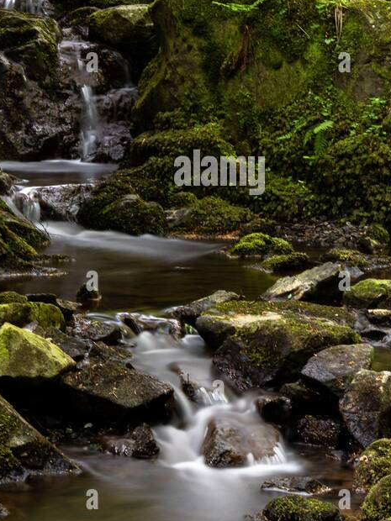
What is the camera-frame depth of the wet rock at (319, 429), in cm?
639.8
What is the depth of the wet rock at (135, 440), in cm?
614.5
